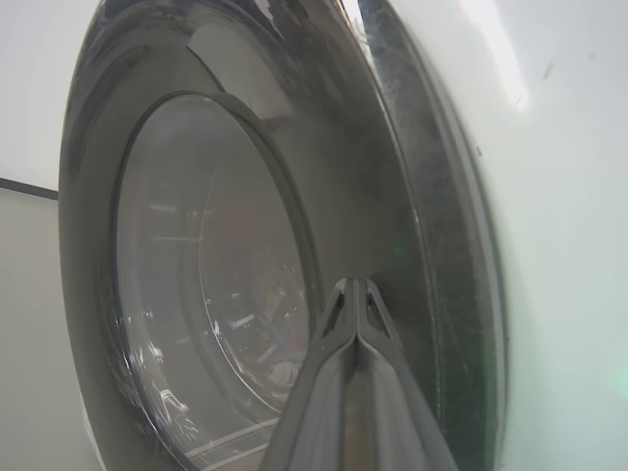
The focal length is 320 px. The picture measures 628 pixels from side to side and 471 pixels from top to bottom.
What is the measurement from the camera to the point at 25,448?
21.27 inches

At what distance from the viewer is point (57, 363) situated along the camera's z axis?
718 mm

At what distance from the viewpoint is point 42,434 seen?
0.57 m

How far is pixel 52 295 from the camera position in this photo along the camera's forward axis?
2.976ft

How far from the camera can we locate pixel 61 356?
0.73 meters

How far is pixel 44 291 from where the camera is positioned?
3.036ft

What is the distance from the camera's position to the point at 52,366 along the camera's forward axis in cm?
70.7

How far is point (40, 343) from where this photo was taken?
75.7cm
